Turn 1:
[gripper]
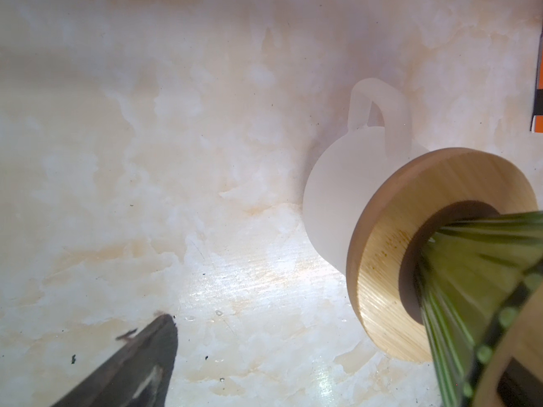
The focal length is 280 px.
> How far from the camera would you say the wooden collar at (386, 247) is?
Depth: 11.1 centimetres.
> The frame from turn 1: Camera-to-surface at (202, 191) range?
Estimated at 19.2 centimetres.
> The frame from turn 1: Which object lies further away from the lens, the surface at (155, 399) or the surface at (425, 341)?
The surface at (425, 341) lies farther out.
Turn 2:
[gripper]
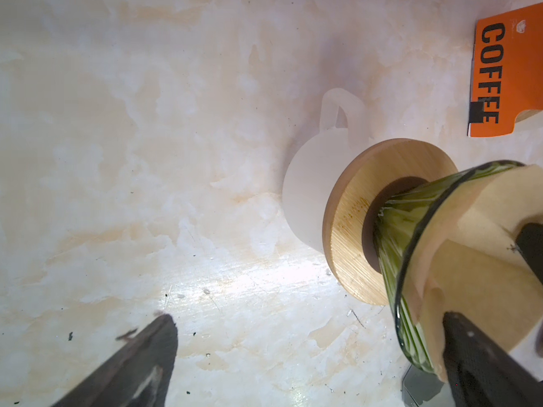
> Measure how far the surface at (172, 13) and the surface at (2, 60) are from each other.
I'd say 9.8 centimetres.
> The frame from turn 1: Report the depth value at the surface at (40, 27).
15.3 centimetres from the camera.
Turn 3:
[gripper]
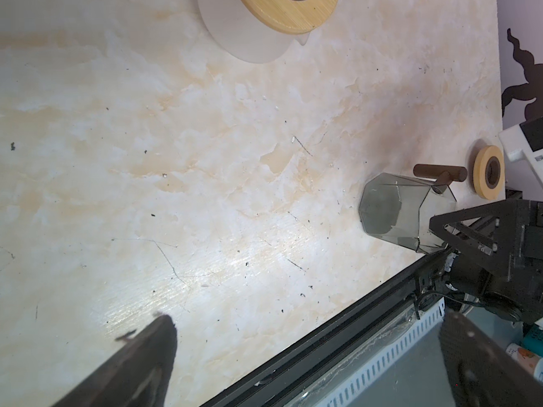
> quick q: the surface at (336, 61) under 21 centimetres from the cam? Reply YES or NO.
NO
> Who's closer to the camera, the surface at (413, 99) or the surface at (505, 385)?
The surface at (505, 385), by the look of it.
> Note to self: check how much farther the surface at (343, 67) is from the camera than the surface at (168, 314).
The surface at (343, 67) is 4.5 centimetres farther back.
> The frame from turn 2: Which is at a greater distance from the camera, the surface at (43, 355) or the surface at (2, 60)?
The surface at (43, 355), I'd say.
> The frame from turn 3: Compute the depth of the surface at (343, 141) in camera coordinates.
It's 35.9 centimetres away.
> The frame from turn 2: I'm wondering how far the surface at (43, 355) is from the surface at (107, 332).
Best guess: 4.0 centimetres.
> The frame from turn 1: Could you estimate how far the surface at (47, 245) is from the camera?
It's about 19.0 centimetres away.
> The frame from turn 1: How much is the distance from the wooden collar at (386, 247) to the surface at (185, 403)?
Somewhere around 21.7 centimetres.
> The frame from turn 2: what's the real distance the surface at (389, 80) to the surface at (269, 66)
About 11.4 centimetres, straight-line.
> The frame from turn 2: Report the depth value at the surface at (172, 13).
It's about 18.6 centimetres away.
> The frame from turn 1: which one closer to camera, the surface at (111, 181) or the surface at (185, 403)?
The surface at (111, 181) is nearer.
